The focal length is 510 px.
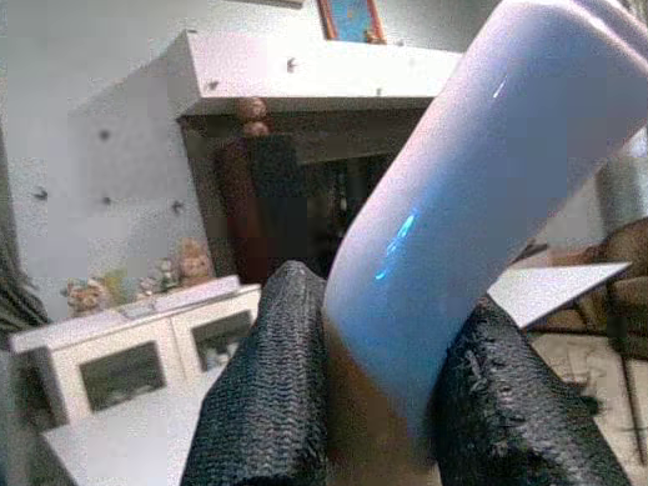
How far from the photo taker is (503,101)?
0.217 feet

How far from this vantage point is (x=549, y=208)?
0.071 metres

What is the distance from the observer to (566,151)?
0.067m

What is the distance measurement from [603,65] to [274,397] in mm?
58

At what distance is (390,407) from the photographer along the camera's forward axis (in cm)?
7.4

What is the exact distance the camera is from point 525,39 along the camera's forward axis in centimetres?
6.5

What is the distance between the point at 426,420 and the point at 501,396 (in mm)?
18

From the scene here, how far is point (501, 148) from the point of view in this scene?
0.219 feet

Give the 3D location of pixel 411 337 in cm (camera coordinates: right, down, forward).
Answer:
(1.2, 1.3, 7.1)

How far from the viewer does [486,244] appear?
0.069 meters

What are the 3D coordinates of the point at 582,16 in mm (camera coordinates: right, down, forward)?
(32, -28, 63)

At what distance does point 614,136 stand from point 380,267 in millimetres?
36

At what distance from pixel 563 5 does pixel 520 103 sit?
1.3 centimetres

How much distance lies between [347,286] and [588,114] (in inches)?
1.56

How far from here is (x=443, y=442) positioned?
6.7 cm

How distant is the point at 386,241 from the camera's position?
7.2 centimetres

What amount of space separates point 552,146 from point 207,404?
56 millimetres

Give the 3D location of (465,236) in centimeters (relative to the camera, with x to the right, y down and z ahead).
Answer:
(1.9, -0.1, 6.9)
